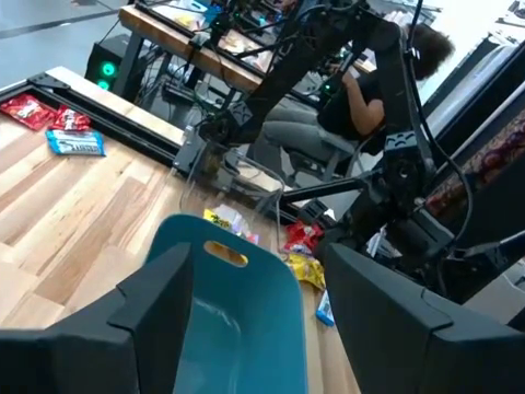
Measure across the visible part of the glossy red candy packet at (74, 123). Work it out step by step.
Physical size ≈ 6.3 cm
Opposite edges: (56, 116), (88, 128)
Size in the image = sqrt((88 - 56)^2 + (128 - 116)^2) = 34 px
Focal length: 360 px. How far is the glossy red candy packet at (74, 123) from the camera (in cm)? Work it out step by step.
Depth = focal length * physical size / size in the image = 360 * 6.3 / 34 = 66.7 cm
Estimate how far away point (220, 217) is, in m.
0.664
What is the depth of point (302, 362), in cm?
34.2
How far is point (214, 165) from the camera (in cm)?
71.4
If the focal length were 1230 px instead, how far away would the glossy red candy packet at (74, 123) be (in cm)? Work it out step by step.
Depth = focal length * physical size / size in the image = 1230 * 6.3 / 34 = 227.9 cm
